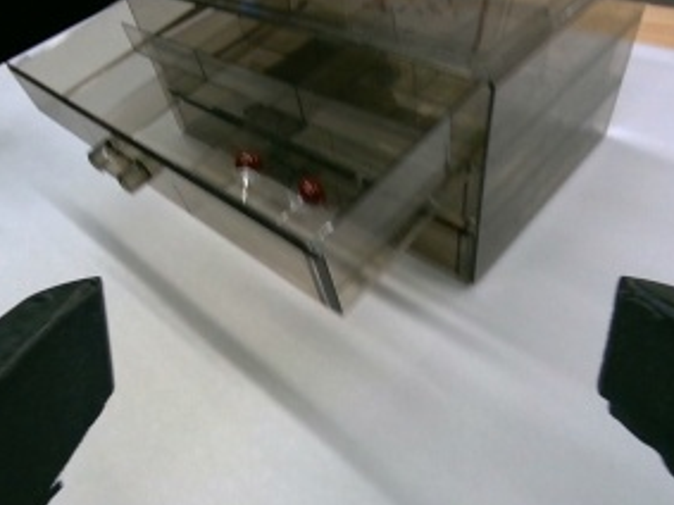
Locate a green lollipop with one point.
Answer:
I can't tell, because I don't see any green lollipop.
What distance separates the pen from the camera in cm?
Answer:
I can't spot any pen.
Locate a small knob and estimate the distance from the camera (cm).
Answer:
(115,163), 20.5 cm
